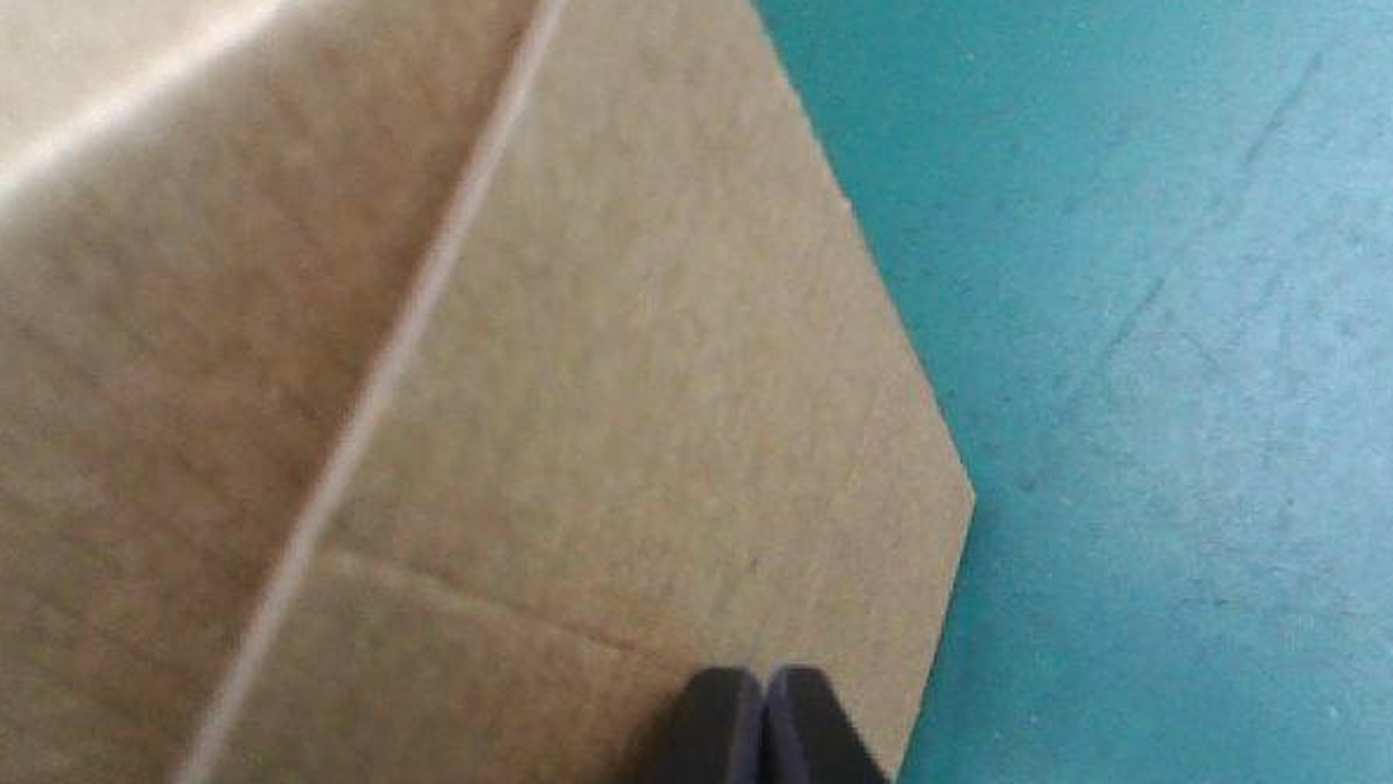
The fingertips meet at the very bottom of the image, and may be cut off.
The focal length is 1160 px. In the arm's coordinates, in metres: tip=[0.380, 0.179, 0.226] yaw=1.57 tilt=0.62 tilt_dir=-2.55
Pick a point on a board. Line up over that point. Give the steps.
Board: pixel (469, 453)
Where the gripper would land: (988, 686)
Offset right in the image: about -0.002 m
Offset up in the image: about 0.024 m
Image right, in the arm's axes = (cos(yaw), sin(yaw)) = (cos(1.57), sin(1.57)) = (0.001, 1.000)
Image up, in the arm's axes = (-sin(yaw), cos(yaw)) = (-1.000, 0.001)
Move = offset right * image right + offset up * image up = -0.002 * (0.001, 1.000) + 0.024 * (-1.000, 0.001) = (-0.024, -0.002) m
New position = tip + move = (0.380, 0.179) + (-0.024, -0.002) = (0.356, 0.177) m
Length of the move = sqrt((-0.024)^2 + (-0.002)^2) = 0.024 m
Lined up before the move (within 0.02 m)? 0.024 >= 0.02, so no
